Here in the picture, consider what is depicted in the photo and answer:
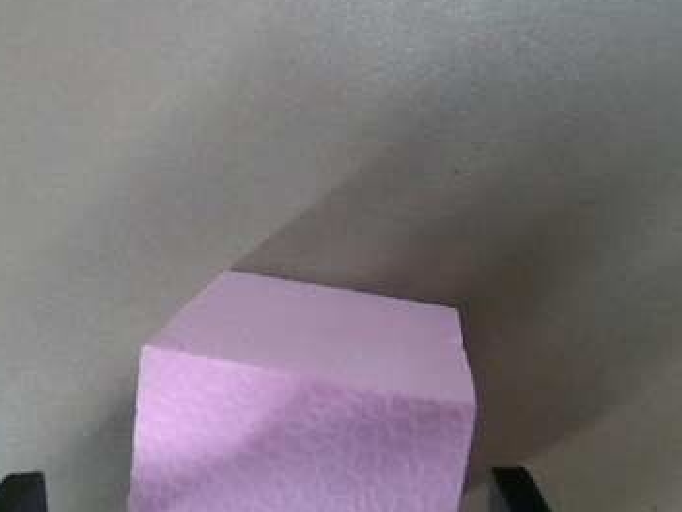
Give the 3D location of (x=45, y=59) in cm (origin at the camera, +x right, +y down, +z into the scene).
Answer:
(-7.6, -5.1, 18.8)

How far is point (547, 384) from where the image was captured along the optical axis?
0.635 feet

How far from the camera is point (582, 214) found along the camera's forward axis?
18.3cm

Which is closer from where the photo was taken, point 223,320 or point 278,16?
point 223,320

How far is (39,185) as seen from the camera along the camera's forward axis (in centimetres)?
19.6

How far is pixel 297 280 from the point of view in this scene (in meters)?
0.194

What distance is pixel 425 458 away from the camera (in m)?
0.138

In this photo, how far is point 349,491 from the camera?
5.52 inches

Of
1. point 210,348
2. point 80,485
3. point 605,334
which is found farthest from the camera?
point 80,485

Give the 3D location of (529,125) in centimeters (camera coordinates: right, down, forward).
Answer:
(4.5, -3.1, 17.9)

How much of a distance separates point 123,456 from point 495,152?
5.14 inches

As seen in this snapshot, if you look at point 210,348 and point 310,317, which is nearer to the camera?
point 210,348

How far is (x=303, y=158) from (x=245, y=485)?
0.267ft

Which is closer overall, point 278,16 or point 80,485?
point 278,16

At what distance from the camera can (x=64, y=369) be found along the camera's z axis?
207 mm

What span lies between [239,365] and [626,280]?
0.332 ft

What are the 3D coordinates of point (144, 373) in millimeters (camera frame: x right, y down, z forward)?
(-36, 21, 138)

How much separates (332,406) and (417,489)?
0.022m

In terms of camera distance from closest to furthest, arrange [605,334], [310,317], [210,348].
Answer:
[210,348], [310,317], [605,334]

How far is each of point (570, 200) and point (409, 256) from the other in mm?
41

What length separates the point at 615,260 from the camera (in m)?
0.185

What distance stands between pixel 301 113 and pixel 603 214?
77mm

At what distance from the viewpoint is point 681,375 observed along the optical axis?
189mm
